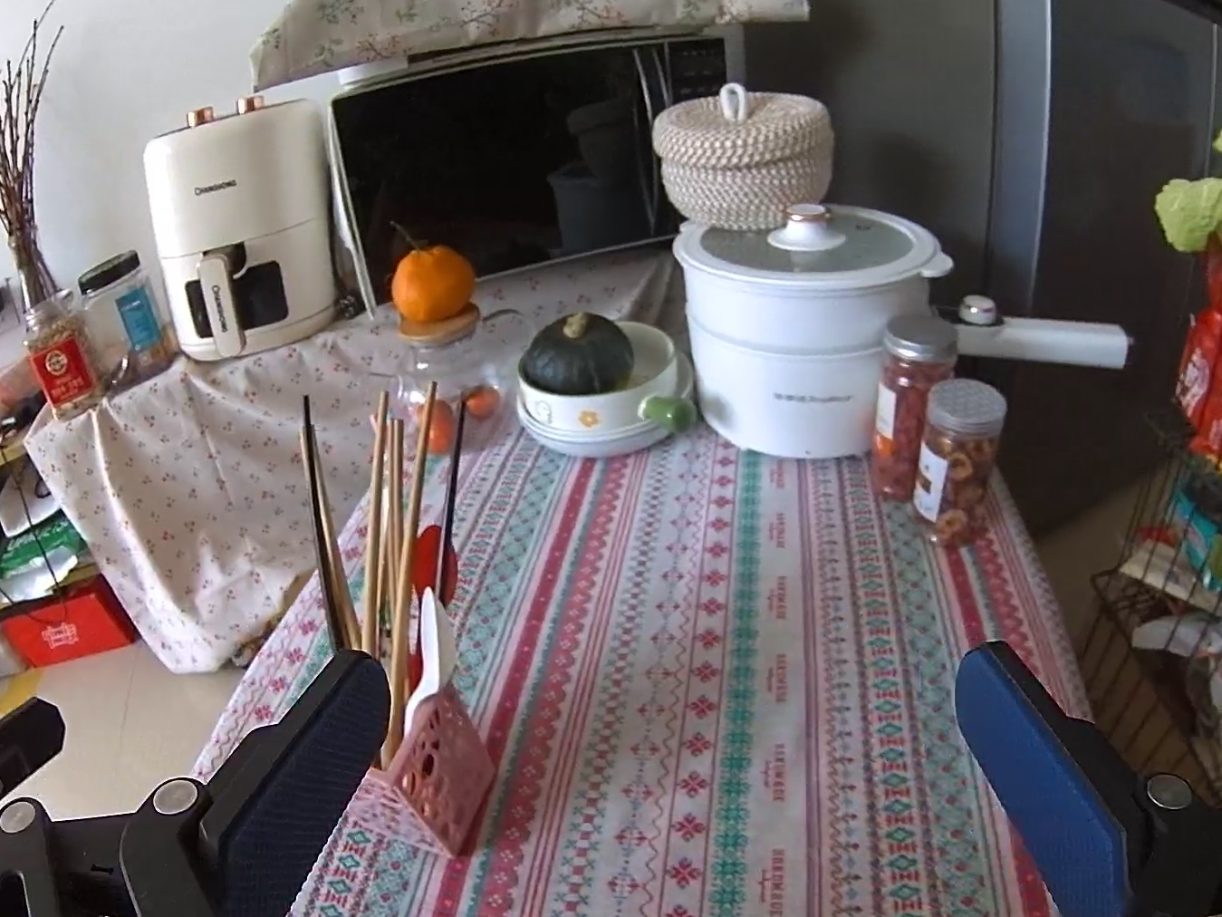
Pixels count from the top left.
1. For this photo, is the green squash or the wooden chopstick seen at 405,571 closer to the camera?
The wooden chopstick.
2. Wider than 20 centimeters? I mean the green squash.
No.
